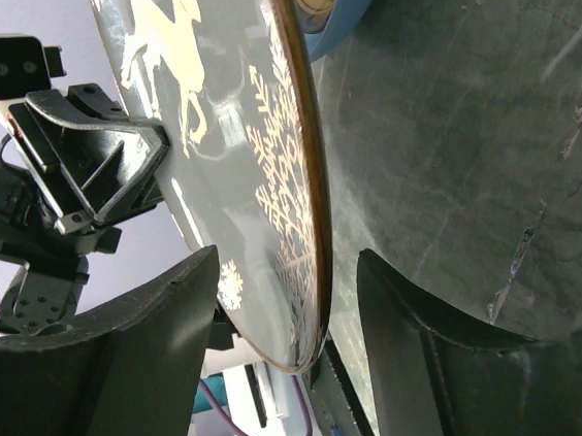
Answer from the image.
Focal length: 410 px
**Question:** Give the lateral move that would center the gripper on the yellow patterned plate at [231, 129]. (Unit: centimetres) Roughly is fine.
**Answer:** Estimate: 2 centimeters to the left.

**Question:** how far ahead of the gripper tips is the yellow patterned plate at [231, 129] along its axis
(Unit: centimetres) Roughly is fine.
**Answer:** It's 3 centimeters.

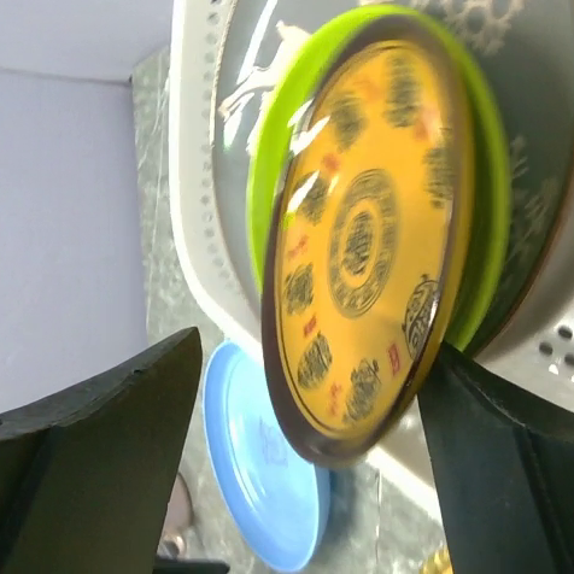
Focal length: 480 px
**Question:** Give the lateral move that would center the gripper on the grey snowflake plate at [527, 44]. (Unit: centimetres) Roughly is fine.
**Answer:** Estimate: 6 centimeters to the right.

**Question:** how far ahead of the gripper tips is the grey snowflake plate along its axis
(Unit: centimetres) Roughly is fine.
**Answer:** It's 5 centimeters.

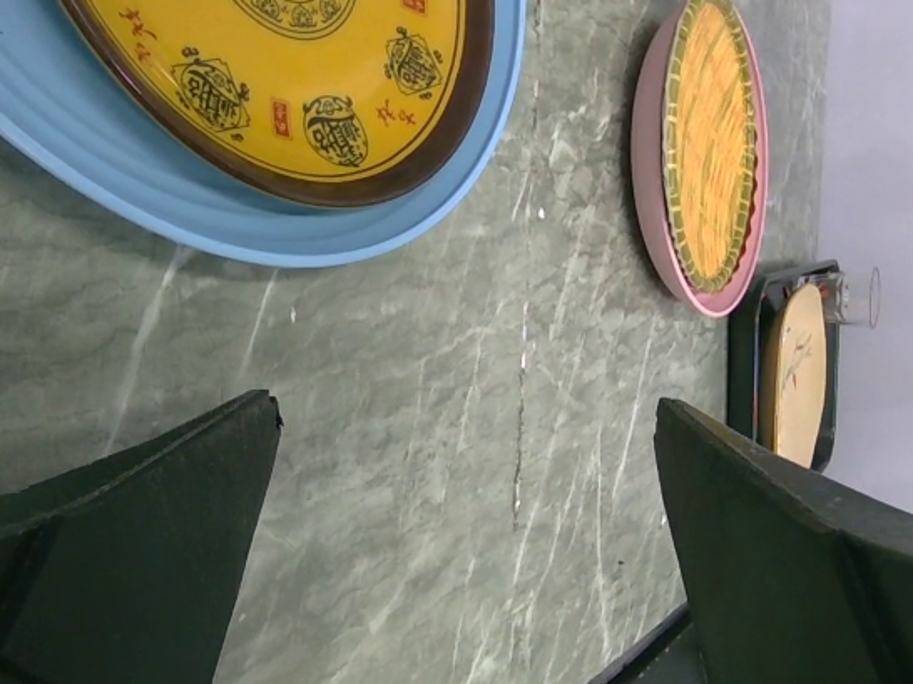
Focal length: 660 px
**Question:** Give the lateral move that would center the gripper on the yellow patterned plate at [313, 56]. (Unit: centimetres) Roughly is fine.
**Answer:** Estimate: 5 centimeters to the left.

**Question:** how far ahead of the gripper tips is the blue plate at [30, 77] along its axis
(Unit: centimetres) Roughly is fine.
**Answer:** It's 4 centimeters.

